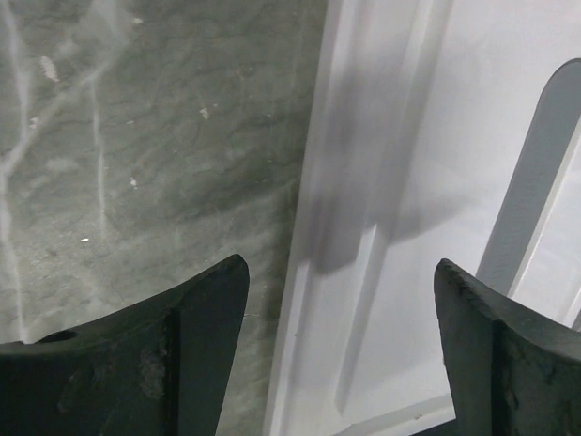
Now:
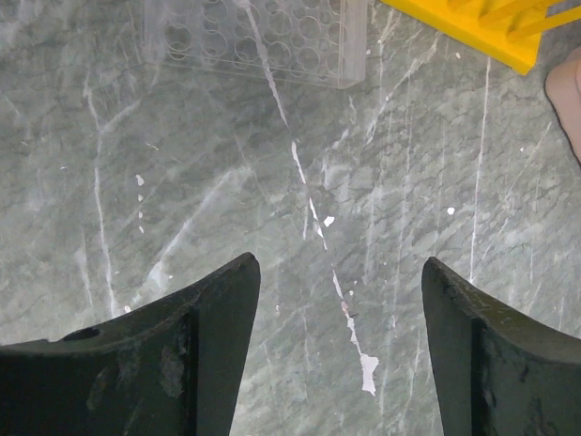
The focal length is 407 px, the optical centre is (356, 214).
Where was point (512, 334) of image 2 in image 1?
on the gripper
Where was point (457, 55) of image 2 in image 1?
out of view
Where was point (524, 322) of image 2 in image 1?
on the gripper
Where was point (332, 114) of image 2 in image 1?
out of view
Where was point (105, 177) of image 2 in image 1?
out of view
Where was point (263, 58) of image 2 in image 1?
out of view
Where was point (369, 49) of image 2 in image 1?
out of view
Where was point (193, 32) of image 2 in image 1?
out of view
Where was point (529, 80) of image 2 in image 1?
out of view
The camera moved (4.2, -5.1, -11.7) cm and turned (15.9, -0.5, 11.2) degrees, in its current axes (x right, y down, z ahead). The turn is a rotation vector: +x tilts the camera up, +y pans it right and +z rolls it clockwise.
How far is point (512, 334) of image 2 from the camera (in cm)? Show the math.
Same point in image 1: it moves with the camera, so can't triangulate
Depth ≈ 7.9 cm
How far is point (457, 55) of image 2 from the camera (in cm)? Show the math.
Same point in image 1: out of view, so can't triangulate
Depth ≈ 33.9 cm
